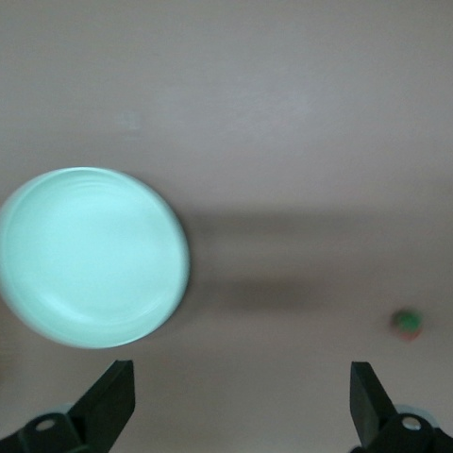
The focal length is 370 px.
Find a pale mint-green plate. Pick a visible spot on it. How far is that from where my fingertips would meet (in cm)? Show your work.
Where the fingertips would meet: at (243, 368), depth ≈ 16.4 cm
Pale mint-green plate: at (90, 257), depth ≈ 40.7 cm
Ahead = object depth − fingertip depth = 40.7 − 16.4 = 24.3 cm
Right of the fingertips ≈ -18.7 cm
Down from the fingertips ≈ -3.3 cm
Total distance = √(ahead² + right² + down²) = √(24.3² + (-18.7)² + (-3.3)²) = 30.8 cm
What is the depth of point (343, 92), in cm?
38.7
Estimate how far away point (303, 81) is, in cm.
38.3
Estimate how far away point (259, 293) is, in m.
0.428
